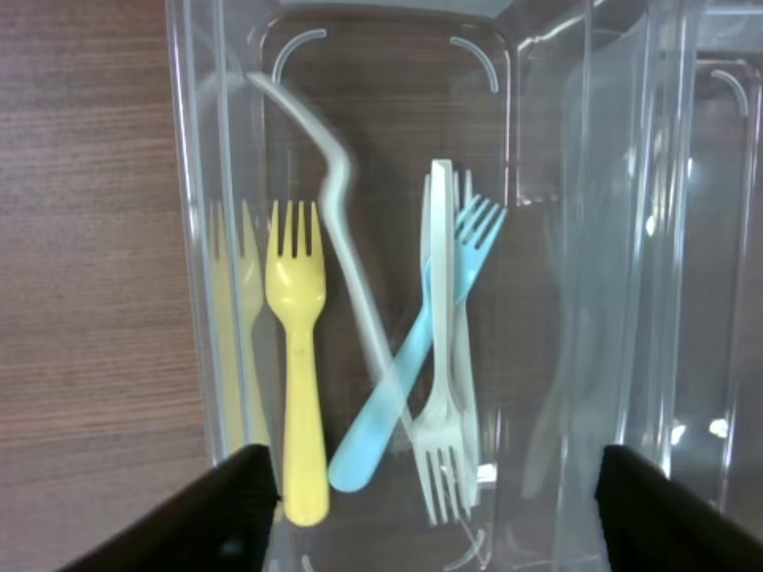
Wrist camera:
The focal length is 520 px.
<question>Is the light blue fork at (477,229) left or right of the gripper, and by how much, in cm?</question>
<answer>Around 1.8cm right.</answer>
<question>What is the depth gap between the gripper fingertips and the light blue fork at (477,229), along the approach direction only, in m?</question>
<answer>0.168m.</answer>
